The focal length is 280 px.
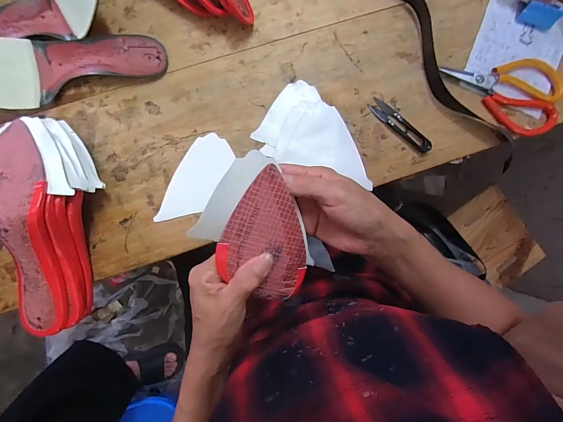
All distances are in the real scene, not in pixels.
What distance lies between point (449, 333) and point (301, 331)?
0.401 ft

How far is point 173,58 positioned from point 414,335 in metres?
0.43

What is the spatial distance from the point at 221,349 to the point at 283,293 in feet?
0.26

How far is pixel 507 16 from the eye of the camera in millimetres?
413

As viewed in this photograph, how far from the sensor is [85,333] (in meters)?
0.99

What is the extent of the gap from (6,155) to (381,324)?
0.42 meters

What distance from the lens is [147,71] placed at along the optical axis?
37.2cm

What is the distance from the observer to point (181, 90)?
37.8 centimetres

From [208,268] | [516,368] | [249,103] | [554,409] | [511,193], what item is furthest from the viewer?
[511,193]

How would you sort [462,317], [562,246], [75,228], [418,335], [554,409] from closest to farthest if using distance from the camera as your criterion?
[554,409], [418,335], [462,317], [75,228], [562,246]

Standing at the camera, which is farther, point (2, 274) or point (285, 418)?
point (2, 274)

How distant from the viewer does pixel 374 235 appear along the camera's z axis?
10.26 inches

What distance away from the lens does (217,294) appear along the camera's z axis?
0.858ft

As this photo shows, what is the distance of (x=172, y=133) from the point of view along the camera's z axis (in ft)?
1.24

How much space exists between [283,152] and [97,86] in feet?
0.87

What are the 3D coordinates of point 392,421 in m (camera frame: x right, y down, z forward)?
(0.067, 0.126, 0.172)

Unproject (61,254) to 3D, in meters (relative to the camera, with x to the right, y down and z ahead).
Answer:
(-0.248, 0.048, 0.316)

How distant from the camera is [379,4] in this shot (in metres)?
0.39

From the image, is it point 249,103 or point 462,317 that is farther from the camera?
point 249,103

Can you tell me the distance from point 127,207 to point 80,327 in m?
0.89

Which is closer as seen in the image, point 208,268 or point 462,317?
point 208,268

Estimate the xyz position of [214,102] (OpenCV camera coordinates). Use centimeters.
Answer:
(-9.2, -15.0, 38.1)

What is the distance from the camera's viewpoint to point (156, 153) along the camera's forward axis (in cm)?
37.5
